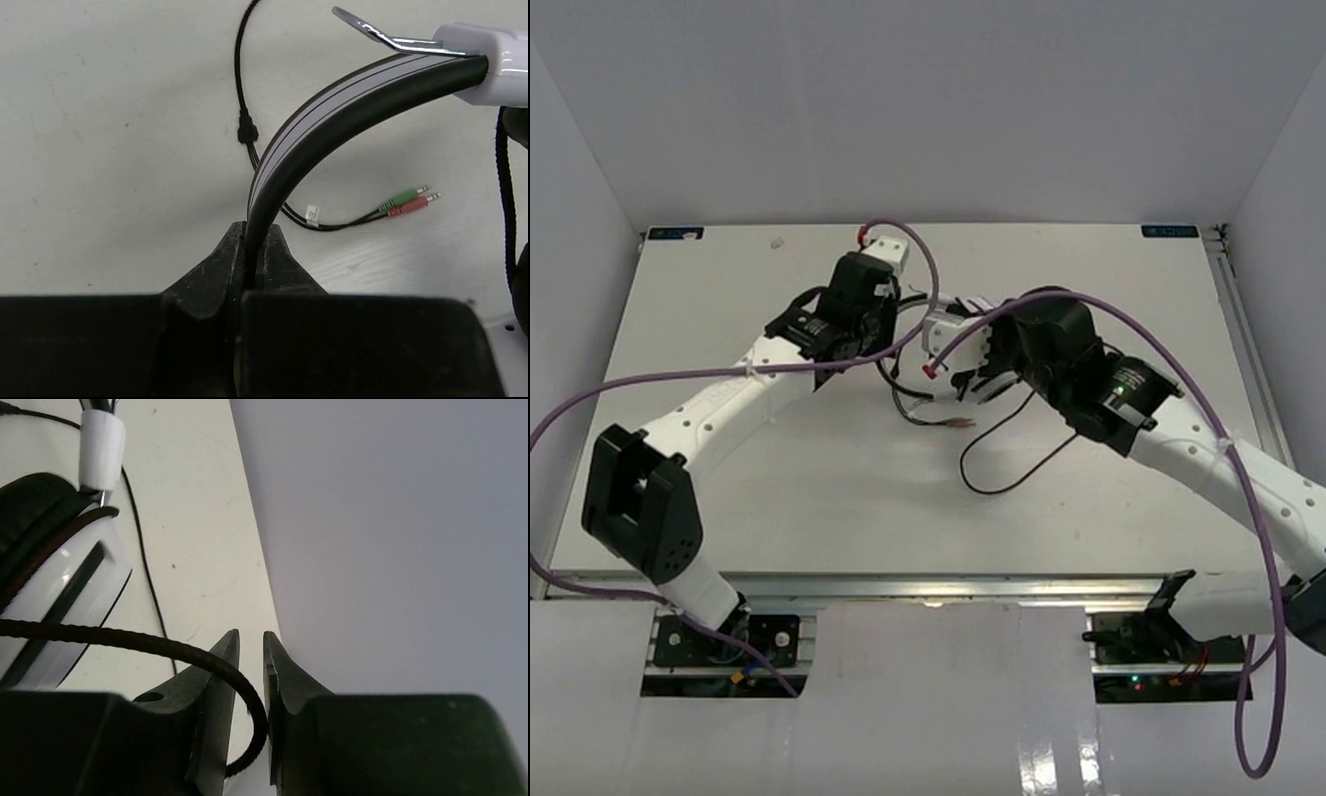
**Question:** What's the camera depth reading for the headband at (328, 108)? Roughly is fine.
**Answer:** 105 millimetres.

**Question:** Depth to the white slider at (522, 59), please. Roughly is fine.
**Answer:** 87 millimetres.

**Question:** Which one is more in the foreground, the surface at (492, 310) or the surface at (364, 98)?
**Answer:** The surface at (364, 98).

